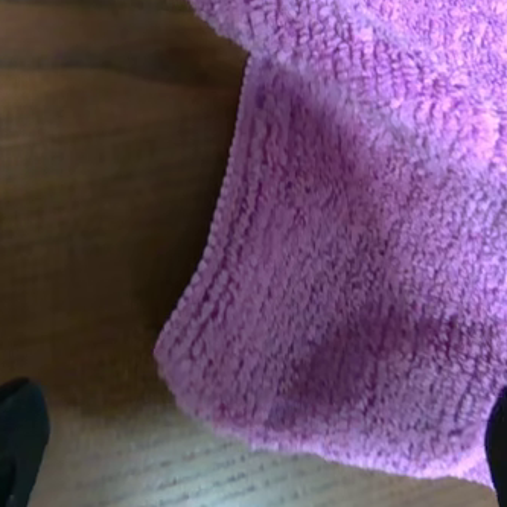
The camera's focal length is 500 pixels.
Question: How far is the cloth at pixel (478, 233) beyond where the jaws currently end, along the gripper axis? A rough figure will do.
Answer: 0.04 m.

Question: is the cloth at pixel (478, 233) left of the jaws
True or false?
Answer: False.

